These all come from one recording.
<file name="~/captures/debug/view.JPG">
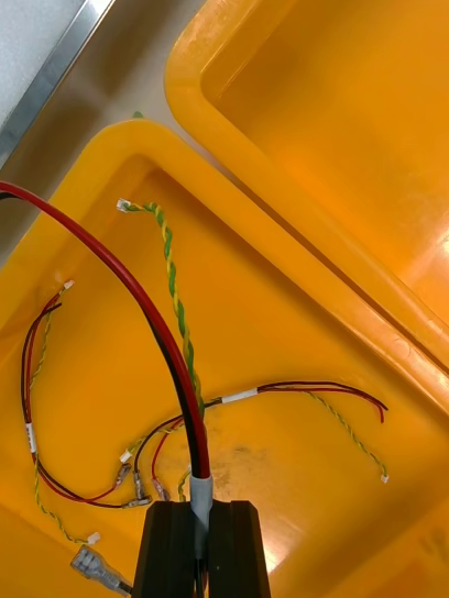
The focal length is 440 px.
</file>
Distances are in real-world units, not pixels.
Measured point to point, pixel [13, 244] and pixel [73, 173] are 10 cm apart.
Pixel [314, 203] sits 19 cm from the camera.
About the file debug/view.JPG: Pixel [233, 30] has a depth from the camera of 17 cm.
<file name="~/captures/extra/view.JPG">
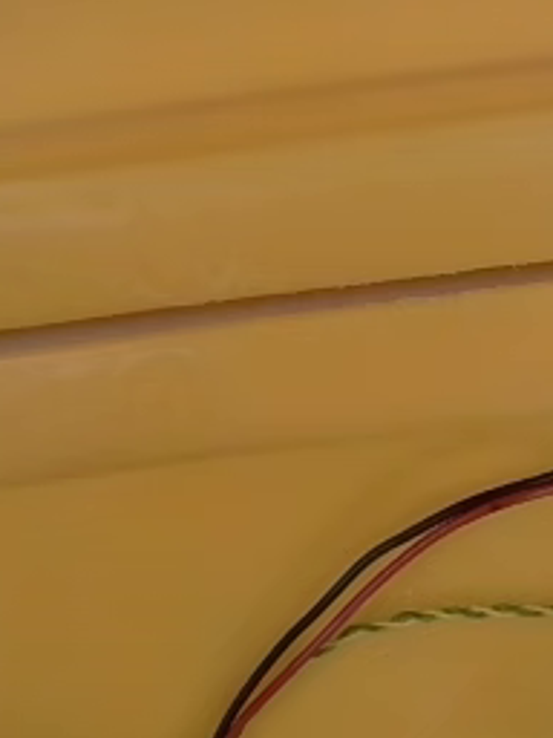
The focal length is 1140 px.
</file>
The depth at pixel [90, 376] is 13 cm.
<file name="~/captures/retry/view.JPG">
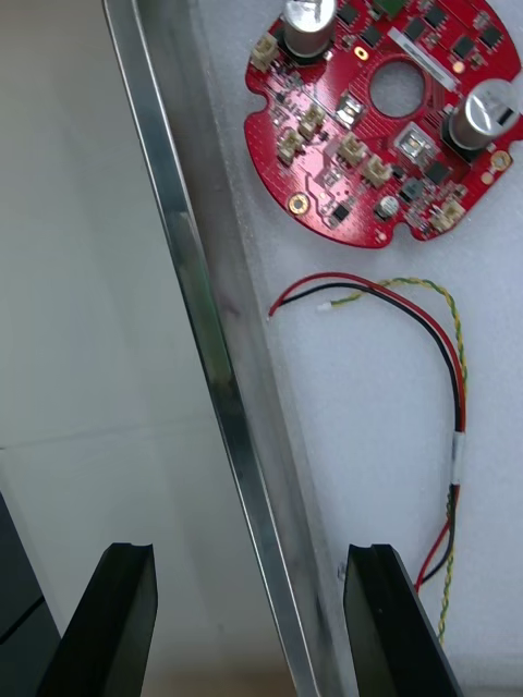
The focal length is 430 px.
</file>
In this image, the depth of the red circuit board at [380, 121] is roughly 14 cm.
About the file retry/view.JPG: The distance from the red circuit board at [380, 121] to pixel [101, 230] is 12 cm.
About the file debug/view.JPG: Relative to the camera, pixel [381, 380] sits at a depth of 29 cm.
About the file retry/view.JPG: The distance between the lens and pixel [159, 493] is 21 cm.
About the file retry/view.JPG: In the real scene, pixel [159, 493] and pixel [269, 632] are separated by 10 cm, point to point.
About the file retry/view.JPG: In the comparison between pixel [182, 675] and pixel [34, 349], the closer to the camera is pixel [34, 349].
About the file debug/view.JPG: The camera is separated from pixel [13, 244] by 26 cm.
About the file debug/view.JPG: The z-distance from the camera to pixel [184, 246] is 26 cm.
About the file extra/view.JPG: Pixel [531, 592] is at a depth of 20 cm.
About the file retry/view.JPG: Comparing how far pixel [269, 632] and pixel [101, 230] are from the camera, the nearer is pixel [101, 230].
